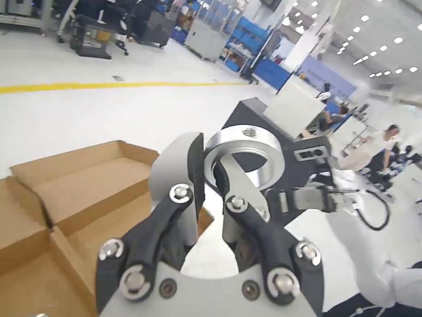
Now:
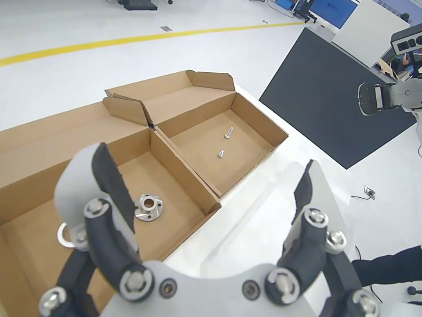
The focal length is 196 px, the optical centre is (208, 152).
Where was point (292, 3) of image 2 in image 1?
[238, 67]
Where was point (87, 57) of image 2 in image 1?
[22, 100]
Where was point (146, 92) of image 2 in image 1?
[64, 167]
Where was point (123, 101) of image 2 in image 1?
[24, 190]
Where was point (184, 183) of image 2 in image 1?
[85, 296]
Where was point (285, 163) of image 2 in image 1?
[212, 246]
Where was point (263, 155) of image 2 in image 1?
hidden
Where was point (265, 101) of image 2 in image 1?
hidden
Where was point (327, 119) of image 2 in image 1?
hidden
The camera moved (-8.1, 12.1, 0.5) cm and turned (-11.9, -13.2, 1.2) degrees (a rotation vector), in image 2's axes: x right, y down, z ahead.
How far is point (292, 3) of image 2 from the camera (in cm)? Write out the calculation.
Same point in image 1: (238, 67)
Lens distortion: too large to triangulate
Depth by eye ≈ 528.8 cm
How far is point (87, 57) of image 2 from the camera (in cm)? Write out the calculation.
Same point in image 1: (22, 100)
Lens distortion: too large to triangulate
Depth by eye ≈ 169.4 cm
